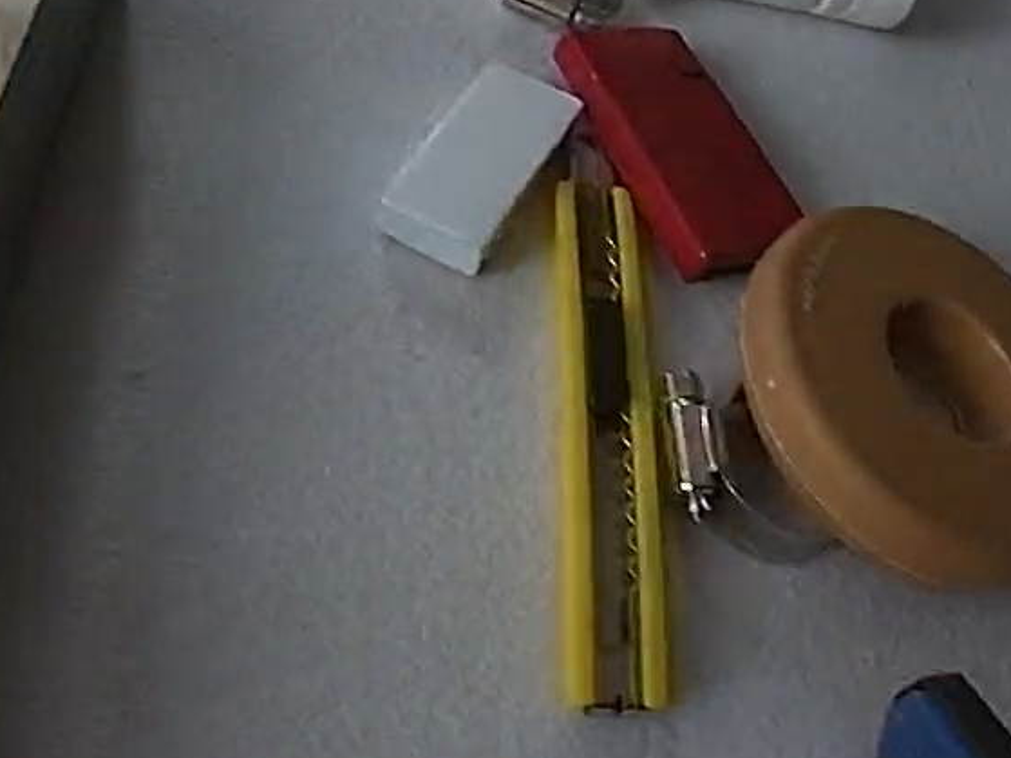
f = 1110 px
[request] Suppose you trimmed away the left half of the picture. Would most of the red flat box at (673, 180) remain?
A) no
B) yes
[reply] B) yes
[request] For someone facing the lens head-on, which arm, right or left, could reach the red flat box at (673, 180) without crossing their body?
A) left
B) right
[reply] A) left
